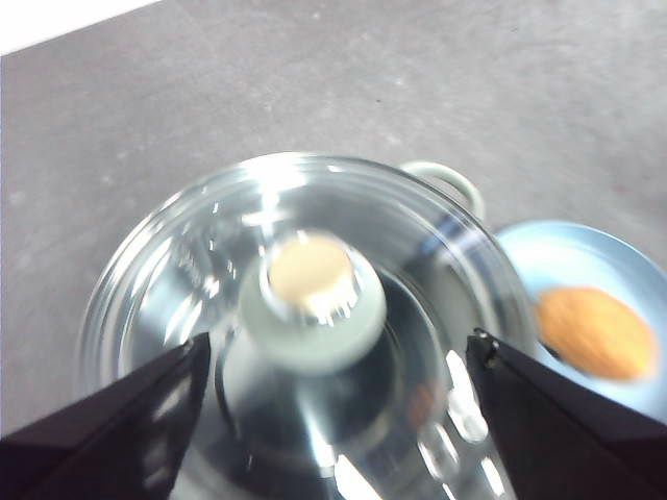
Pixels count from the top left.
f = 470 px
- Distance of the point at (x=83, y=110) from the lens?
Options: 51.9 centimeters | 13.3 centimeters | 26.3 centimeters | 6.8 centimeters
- 51.9 centimeters
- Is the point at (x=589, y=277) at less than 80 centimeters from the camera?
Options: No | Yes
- Yes
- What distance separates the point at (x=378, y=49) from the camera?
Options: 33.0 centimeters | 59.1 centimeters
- 59.1 centimeters
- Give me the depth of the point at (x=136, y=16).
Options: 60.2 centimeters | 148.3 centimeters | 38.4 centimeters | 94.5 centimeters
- 60.2 centimeters
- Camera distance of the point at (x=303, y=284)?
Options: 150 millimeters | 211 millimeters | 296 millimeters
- 211 millimeters
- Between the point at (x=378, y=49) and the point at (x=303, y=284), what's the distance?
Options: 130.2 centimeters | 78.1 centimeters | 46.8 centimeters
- 46.8 centimeters
